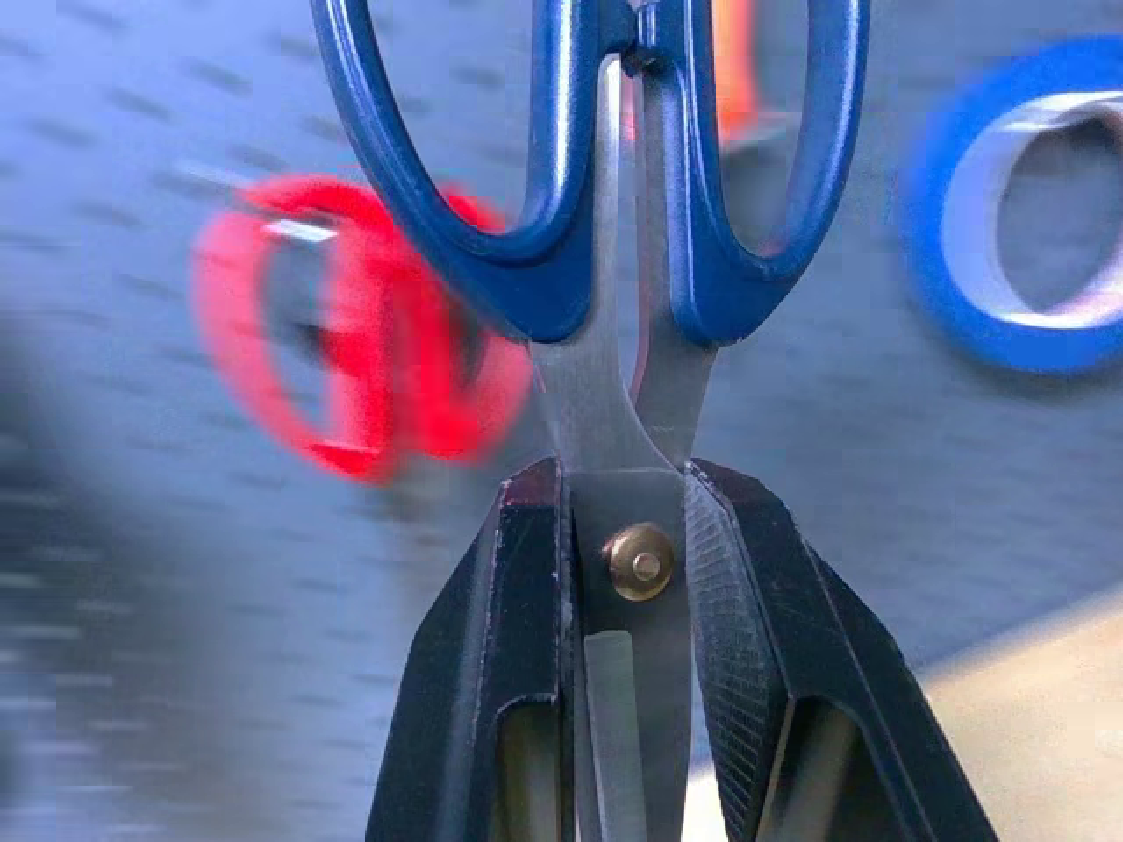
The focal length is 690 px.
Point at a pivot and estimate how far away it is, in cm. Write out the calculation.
Position in the image: (639, 560)
Edge pixels: (632, 525), (650, 598)
Apparent size = √((650 − 632)² + (598 − 525)²) = 75 px
Physical size ≈ 1.0 cm
Depth = focal length × physical size / apparent size = 690 × 1.0 / 75 = 9.2 cm
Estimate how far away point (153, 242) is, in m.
0.23
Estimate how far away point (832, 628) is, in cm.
6.6
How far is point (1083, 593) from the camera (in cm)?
33.6
